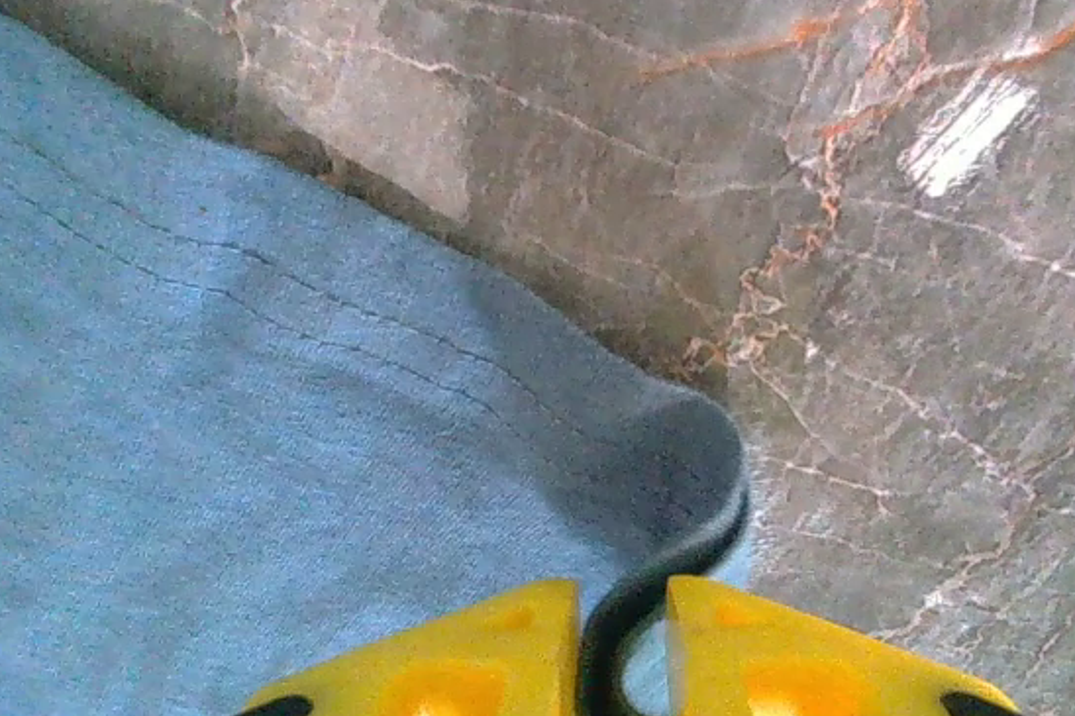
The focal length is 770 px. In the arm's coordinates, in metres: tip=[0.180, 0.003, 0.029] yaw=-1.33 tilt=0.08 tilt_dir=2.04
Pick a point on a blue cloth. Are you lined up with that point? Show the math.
Blue cloth: at (224, 448)
Spot straight below the gripper: (625, 611)
Error right in the picture ≈ -0.056 m
Error up in the picture ≈ 0.011 m
Picture right, in the arm's axes = (cos(yaw), sin(yaw)) = (cos(-1.33), sin(-1.33)) = (0.238, -0.971)
Picture up, in the arm's axes = (-sin(yaw), cos(yaw)) = (0.971, 0.238)
Move = error right × picture right + error up × picture up = -0.056 × (0.238, -0.971) + 0.011 × (0.971, 0.238) = (-0.003, 0.057) m
Target = tip + move = (0.180, 0.003) + (-0.003, 0.057) = (0.177, 0.060) m
Distance to move = √((-0.003)² + 0.057²) = 0.057 m
Lined up (within 0.02 m)? 0.057 ≥ 0.02, so no
